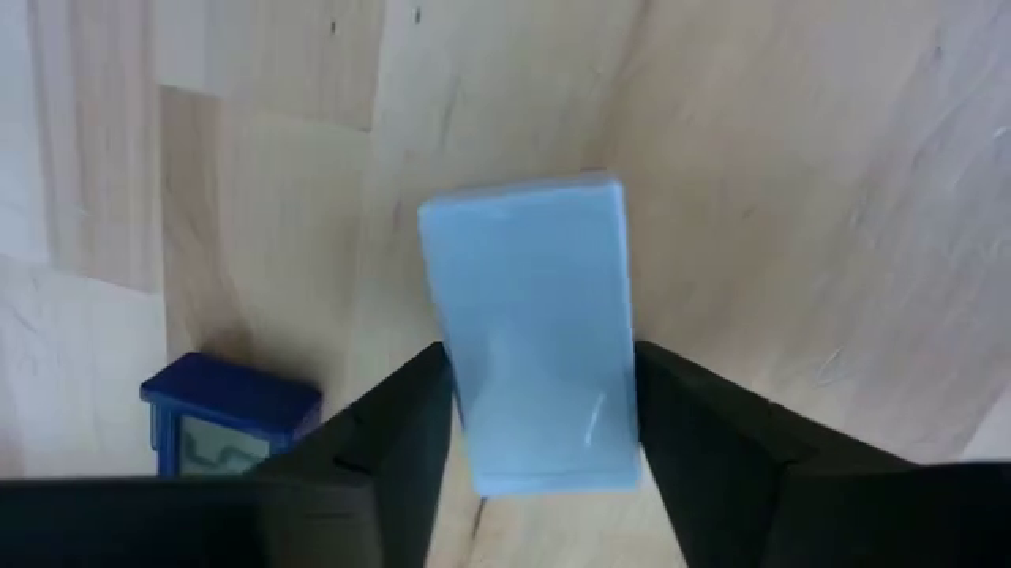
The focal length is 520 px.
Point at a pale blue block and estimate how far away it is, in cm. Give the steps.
Position in the image: (536, 351)
Edges: (445, 344), (631, 331)
Span in pixels = √((631 - 445)² + (344 - 331)²) = 186 px
Actual span ≈ 3.4 cm
Depth = focal length · actual span / span in pixels = 520 · 3.4 / 186 = 9.5 cm
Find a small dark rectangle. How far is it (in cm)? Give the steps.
Position in the image: (226, 414)
Edges: (150, 414), (319, 414)
Span in pixels = 319 - 150 = 169 px
Actual span ≈ 3.6 cm
Depth = focal length · actual span / span in pixels = 520 · 3.6 / 169 = 11.1 cm
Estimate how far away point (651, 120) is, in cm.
9.1
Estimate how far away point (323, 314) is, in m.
0.115
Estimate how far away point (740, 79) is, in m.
0.087
